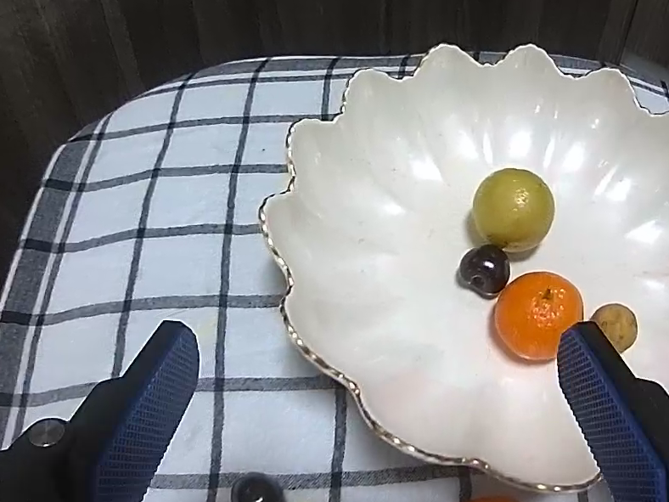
What's the camera depth reading for the dark round fruit near <258, 500> in centimeters?
19.3 cm.
How wide is the green fruit near <513, 205> where the fingers would close on it in centimeters?
It's about 4.6 cm across.
Which is the closer of the two, the orange near <532, 313> or the green fruit near <513, 205>?
The orange.
How far away does the white bowl near <367, 232> sit from the point where this was shot in centimeters?
Roughly 30.8 cm.
Quick check: how far is the dark round fruit near <258, 500> from the white bowl near <367, 232> in centimeters?
It's about 16.5 cm.
